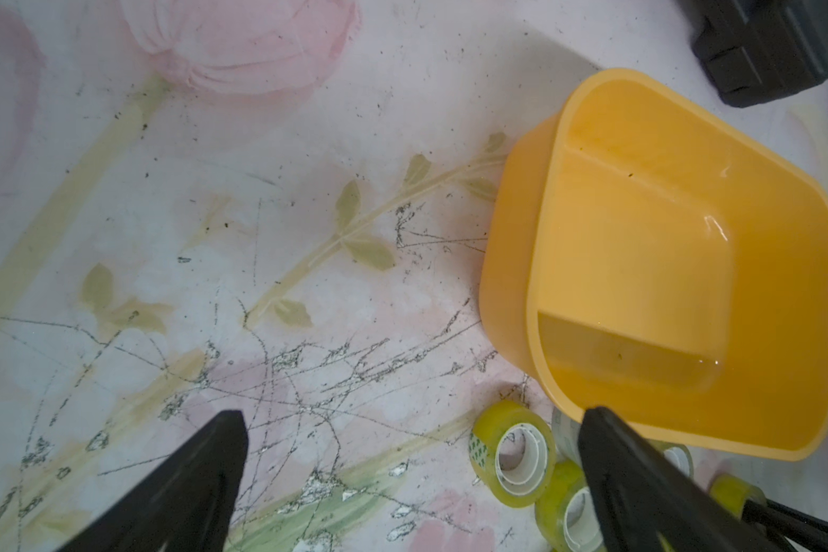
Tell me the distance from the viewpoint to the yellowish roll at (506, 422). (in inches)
7.8 inches

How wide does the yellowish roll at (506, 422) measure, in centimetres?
5.2 centimetres

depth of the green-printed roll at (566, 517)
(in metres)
0.205 metres

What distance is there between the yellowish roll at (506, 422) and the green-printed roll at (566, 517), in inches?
2.6 inches

